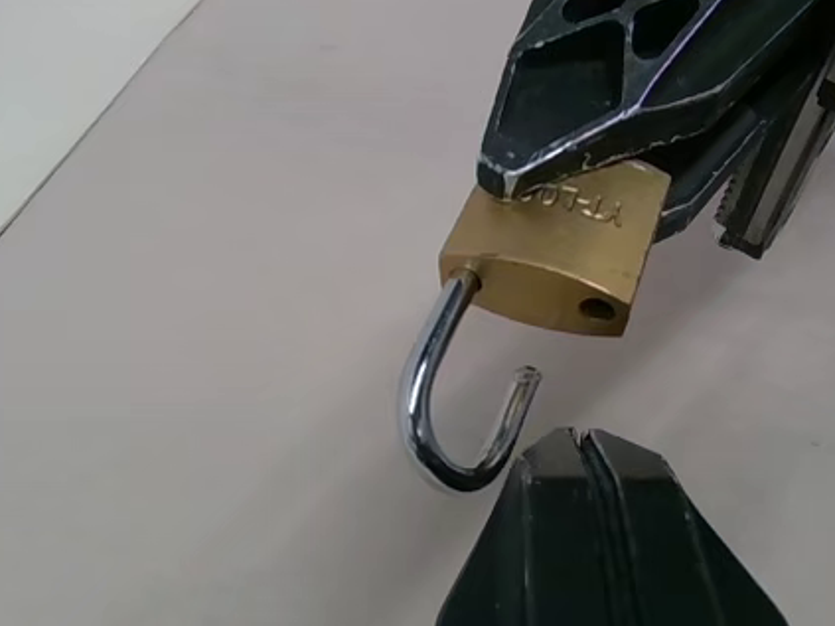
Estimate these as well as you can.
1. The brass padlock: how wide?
2cm.
